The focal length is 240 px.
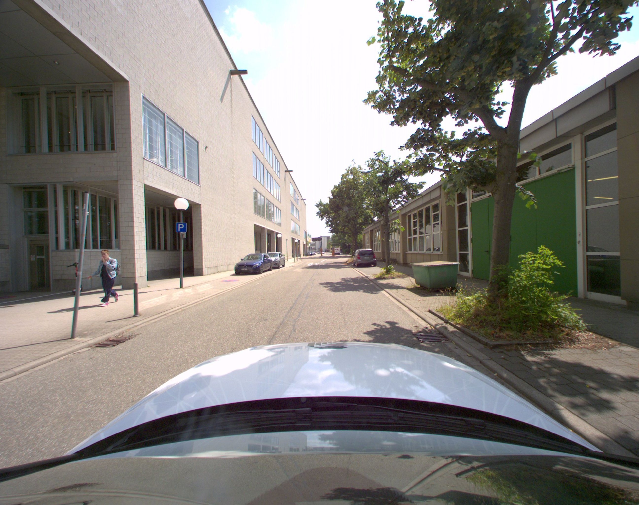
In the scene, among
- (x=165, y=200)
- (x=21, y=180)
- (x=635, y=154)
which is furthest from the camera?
(x=165, y=200)

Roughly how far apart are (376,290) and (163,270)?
1439 centimetres

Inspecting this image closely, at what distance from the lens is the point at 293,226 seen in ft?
189

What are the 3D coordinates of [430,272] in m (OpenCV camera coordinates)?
(3.57, 0.70, 7.99)

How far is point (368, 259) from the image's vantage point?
67.5 feet

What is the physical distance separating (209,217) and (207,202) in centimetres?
108

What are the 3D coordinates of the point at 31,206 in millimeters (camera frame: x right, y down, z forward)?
(-13771, -2091, 11260)

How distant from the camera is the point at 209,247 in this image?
1694 centimetres

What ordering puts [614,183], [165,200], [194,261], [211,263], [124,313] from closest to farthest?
1. [614,183]
2. [124,313]
3. [165,200]
4. [211,263]
5. [194,261]

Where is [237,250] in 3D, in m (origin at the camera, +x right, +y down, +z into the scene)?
(-7.97, -0.07, 22.00)

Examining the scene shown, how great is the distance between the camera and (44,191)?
1095 centimetres

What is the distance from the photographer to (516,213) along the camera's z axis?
8.29 metres

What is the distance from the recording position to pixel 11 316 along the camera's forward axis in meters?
6.19

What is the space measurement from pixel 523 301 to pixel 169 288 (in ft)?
40.3

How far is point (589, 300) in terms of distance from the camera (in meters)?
5.76

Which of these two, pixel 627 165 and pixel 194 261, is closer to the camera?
pixel 627 165

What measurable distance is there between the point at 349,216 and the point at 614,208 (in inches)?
898

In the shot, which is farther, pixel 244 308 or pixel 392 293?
pixel 392 293

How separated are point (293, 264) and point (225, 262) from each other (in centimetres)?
1113

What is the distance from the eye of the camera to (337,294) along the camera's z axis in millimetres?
8273

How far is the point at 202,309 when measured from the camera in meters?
6.80

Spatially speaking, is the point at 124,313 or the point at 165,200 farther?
the point at 165,200

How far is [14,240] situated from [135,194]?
575 cm
